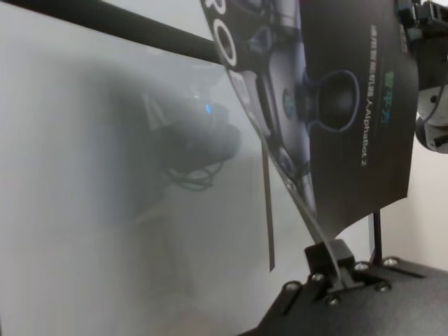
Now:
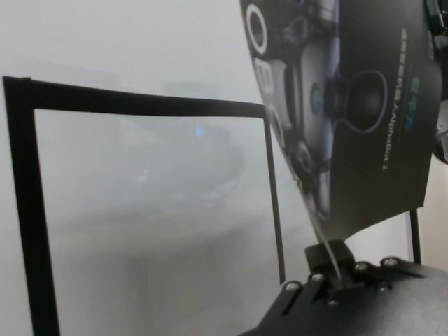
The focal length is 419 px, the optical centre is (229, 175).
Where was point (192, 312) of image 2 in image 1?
[179, 312]
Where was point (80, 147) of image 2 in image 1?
[32, 68]
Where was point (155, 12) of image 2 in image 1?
out of view
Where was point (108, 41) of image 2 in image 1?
out of view
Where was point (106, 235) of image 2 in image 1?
[70, 206]
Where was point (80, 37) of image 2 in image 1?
out of view
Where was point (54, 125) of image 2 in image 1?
out of view
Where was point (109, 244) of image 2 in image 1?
[74, 220]
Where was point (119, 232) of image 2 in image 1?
[88, 202]
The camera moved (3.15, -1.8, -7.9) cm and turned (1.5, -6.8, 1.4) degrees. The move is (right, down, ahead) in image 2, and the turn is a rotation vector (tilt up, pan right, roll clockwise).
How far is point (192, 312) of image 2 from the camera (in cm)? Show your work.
In image 1: (179, 312)
Lens distortion: small
Corrected for the turn = (179, 312) rotated by (-1.5, 6.8, -1.4) degrees = (232, 324)
Shift in x = 232 − 192 = 40 px
Pixels from centre = 232 − 229 = 3 px
Depth = (focal length × move right − pixels from centre × move ahead) ÷ shift = (419 × 3.15 − 3 × (-7.9)) ÷ 40 = (1319.85 − (-23.7)) ÷ 40 = 1343.55 ÷ 40 = 33.6 cm
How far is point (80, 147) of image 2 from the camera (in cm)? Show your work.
In image 1: (32, 68)
Lens distortion: small
Corrected for the turn = (32, 68) rotated by (-1.5, 6.8, -1.4) degrees = (88, 88)
Shift in y = 88 − 147 = -59 px
Pixels from centre = 88 − 175 = -87 px
Depth = (focal length × move down − pixels from centre × move ahead) ÷ shift = (419 × (-1.8) − (-87) × (-7.9)) ÷ (-59) = (-754.2 − 687.3) ÷ (-59) = -1441.5 ÷ (-59) = 24.4 cm
